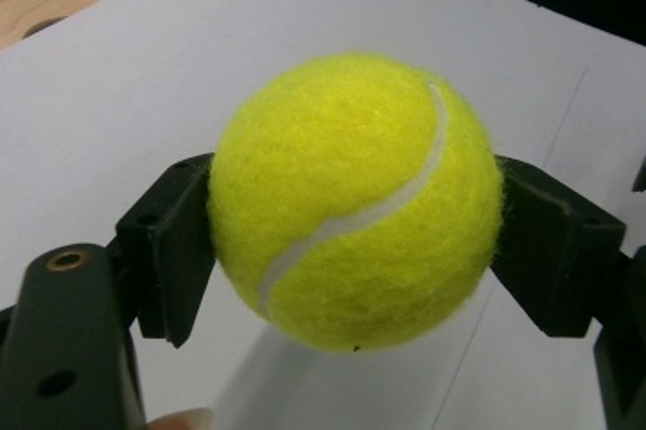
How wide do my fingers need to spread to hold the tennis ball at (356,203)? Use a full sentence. The estimated width of the tennis ball at (356,203) is 2.6 inches.
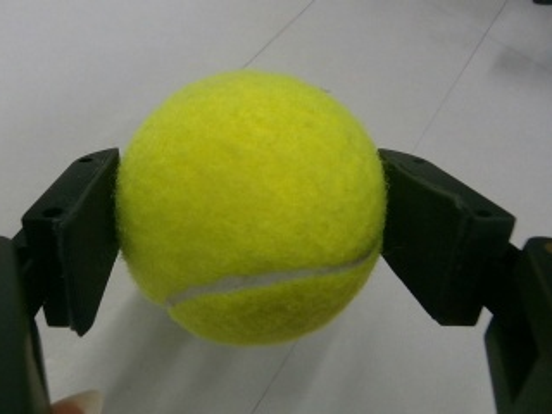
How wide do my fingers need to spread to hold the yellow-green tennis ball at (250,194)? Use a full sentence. The estimated width of the yellow-green tennis ball at (250,194) is 2.5 inches.
